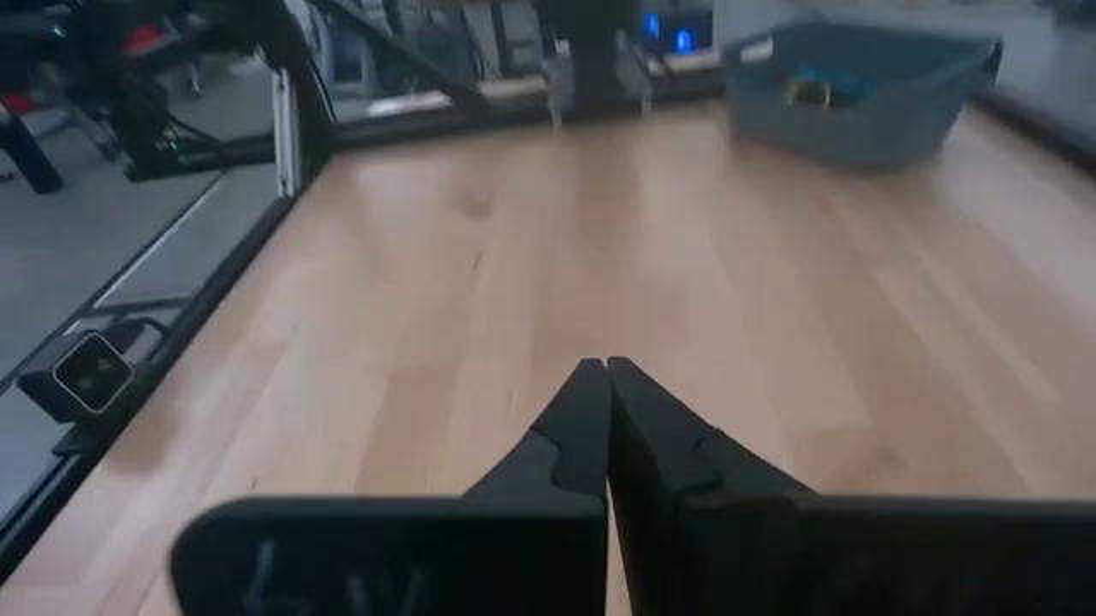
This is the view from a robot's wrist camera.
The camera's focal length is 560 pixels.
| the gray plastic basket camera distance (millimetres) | 417 |
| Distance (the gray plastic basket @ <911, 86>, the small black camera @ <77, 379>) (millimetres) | 623 |
